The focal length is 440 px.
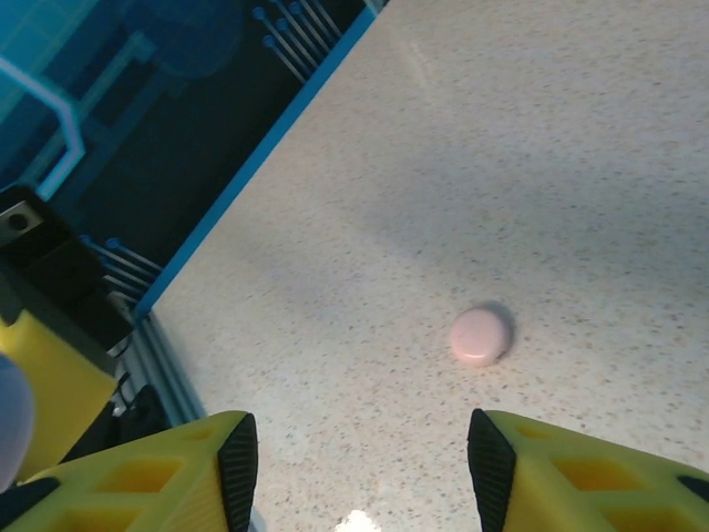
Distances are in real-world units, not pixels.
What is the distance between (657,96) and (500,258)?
196 millimetres

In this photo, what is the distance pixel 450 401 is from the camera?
1.168 feet

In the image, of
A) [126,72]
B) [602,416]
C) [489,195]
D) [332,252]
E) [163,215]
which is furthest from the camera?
[163,215]

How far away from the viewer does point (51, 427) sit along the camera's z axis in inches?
4.50

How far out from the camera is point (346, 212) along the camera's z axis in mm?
546

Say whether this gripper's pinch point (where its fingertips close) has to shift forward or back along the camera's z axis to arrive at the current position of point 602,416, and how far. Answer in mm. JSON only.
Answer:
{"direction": "forward", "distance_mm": 198}

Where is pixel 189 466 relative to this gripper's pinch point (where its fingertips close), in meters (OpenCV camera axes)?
(-0.027, -0.005, -0.027)

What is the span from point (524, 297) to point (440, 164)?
19.8 cm

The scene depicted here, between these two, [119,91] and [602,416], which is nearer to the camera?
[602,416]

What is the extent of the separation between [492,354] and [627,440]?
10.3 cm

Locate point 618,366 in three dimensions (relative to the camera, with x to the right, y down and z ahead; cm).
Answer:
(18.3, 6.7, 29.9)

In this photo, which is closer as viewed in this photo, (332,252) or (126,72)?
(332,252)

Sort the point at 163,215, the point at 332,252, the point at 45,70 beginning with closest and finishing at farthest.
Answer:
the point at 332,252 < the point at 45,70 < the point at 163,215

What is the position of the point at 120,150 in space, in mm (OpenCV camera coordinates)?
(-368, -188, 672)

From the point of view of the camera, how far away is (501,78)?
0.50 metres

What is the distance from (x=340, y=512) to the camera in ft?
1.20

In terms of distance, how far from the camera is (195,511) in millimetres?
62

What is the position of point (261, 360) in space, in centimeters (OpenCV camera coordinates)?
(-11.0, 10.6, 50.7)

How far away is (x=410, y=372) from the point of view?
389 millimetres

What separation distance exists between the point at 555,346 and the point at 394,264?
0.600ft

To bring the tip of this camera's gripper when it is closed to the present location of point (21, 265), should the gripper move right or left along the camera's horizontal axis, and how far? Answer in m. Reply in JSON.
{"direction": "left", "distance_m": 0.115}

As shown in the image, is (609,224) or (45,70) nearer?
(609,224)

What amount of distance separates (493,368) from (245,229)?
17.53 inches

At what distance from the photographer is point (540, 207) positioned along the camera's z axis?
0.39m

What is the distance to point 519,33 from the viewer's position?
1.694ft

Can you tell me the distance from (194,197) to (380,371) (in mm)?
525

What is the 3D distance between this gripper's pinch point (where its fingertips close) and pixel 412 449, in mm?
289
